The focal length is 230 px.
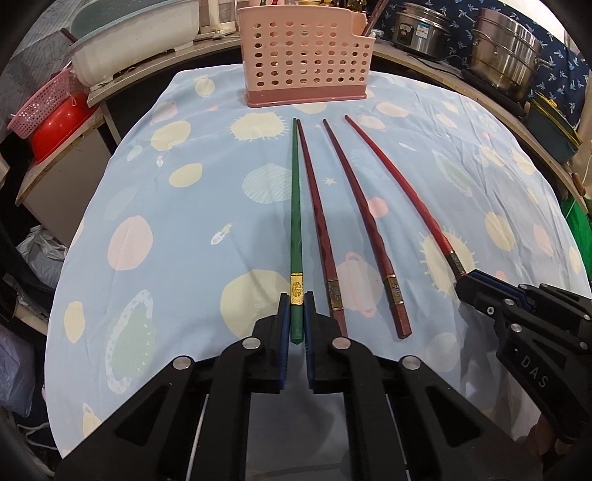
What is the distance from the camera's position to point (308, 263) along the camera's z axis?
0.472 ft

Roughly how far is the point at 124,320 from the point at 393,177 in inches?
9.65

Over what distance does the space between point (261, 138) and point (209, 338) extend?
0.626ft

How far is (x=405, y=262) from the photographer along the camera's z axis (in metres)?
0.14

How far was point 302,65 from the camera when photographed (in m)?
0.23

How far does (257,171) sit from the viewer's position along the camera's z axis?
0.19 meters

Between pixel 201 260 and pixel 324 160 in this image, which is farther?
pixel 324 160

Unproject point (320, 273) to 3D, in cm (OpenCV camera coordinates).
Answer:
(1.5, 2.1, 14.0)

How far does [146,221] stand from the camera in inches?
6.17

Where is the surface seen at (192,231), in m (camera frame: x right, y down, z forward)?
(-0.075, -0.006, 0.154)

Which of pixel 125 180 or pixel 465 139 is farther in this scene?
pixel 465 139

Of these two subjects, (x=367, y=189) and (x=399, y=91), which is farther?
(x=399, y=91)

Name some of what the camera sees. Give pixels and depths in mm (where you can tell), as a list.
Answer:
- pink perforated utensil basket (305, 60): 225 mm
- white basin (132, 40)
- red bowl (61, 128)
- green chopstick (296, 207): 167 mm

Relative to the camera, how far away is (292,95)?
0.27m

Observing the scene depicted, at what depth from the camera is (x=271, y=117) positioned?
0.799ft

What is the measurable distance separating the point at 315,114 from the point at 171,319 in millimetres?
262

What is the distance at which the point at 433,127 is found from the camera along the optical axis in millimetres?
253

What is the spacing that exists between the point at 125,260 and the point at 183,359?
0.396ft
